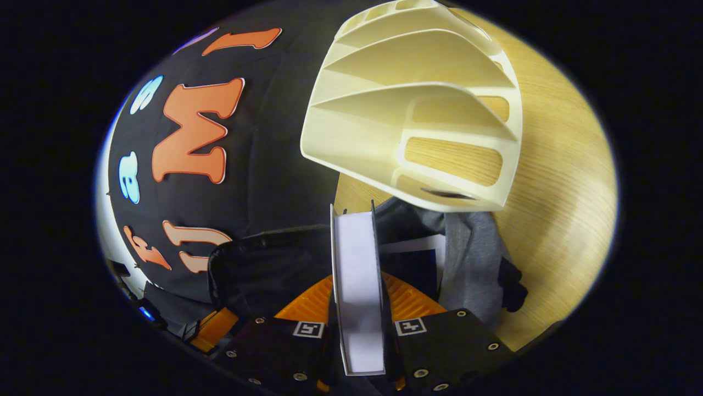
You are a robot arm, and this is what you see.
Input: Of the spot at (356, 283) and the spot at (258, 98), which one is farther from the camera?
Output: The spot at (258, 98).
Input: Which one is farther, camera-wise: the spot at (217, 213) or the spot at (360, 331)?
Output: The spot at (217, 213).
Input: Tell me the distance from the camera to the spot at (250, 132). Measure in centimeters. No need to be exact.
Output: About 41 cm.
